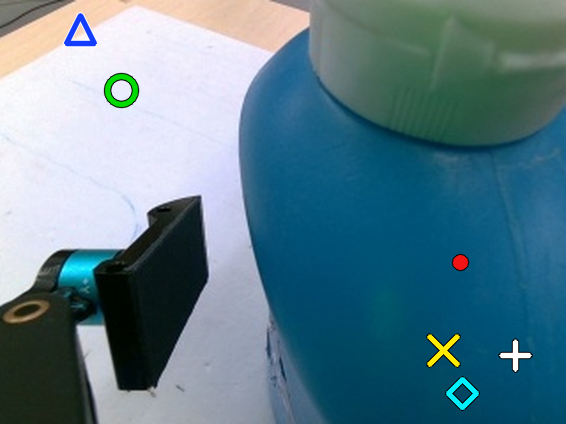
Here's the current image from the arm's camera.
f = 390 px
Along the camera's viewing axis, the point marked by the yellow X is 5.9 centimetres out.
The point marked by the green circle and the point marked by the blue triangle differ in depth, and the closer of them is the point marked by the green circle.
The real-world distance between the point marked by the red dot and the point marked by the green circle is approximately 32.8 centimetres.
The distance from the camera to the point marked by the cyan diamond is 5.8 centimetres.
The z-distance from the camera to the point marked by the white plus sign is 5.9 centimetres.
